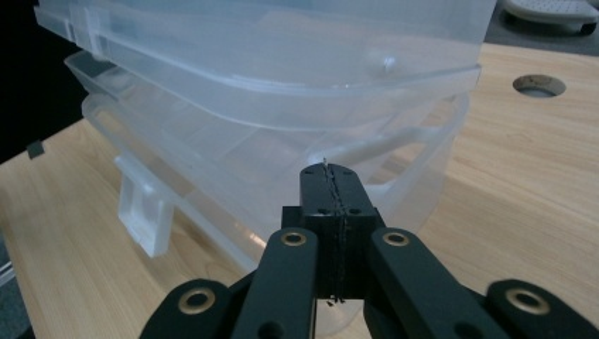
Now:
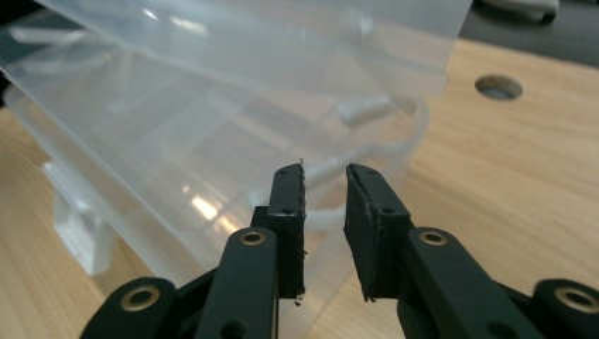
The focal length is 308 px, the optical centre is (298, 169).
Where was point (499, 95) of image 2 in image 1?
[540, 94]
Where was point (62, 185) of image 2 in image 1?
[131, 173]
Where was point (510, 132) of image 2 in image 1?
[554, 127]
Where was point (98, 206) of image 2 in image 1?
[161, 190]
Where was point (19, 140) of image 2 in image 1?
[83, 151]
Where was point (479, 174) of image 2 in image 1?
[523, 168]
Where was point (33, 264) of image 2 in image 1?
[96, 256]
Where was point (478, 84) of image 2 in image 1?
[516, 85]
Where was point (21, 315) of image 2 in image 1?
[88, 299]
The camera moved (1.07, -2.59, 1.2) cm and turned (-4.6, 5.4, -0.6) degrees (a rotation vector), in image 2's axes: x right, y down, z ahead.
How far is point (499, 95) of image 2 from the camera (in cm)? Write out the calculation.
Same point in image 1: (540, 94)
Lens distortion: small
Corrected for the turn = (540, 94) rotated by (4.6, -5.4, 0.6) degrees = (502, 75)
Disparity in y = 75 − 95 = -20 px
Pixels from centre = 75 − 169 = -94 px
Depth = (focal length × move down − pixels from centre × move ahead) / disparity = (308 × (-2.59) − (-94) × 1.2) / (-20) = (-797.72 − (-112.8)) / (-20) = -684.92 / (-20) = 34.2 cm
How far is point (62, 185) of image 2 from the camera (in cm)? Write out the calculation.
Same point in image 1: (131, 173)
Lens distortion: small
Corrected for the turn = (131, 173) rotated by (4.6, -5.4, 0.6) degrees = (91, 146)
Disparity in y = 146 − 185 = -39 px
Pixels from centre = 146 − 169 = -23 px
Depth = (focal length × move down − pixels from centre × move ahead) / disparity = (308 × (-2.59) − (-23) × 1.2) / (-39) = (-797.72 − (-27.6)) / (-39) = -770.12 / (-39) = 19.7 cm
